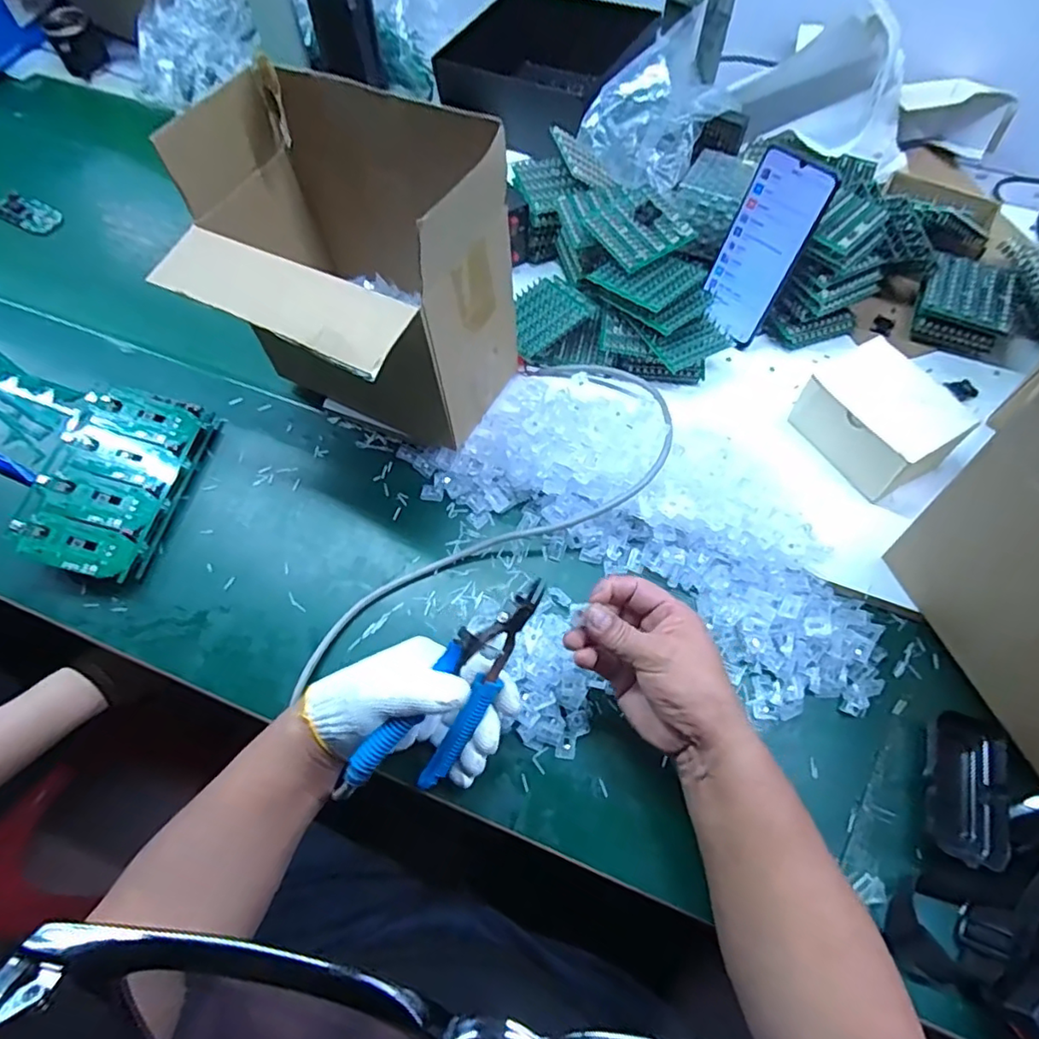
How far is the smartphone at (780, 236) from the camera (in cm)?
58.4
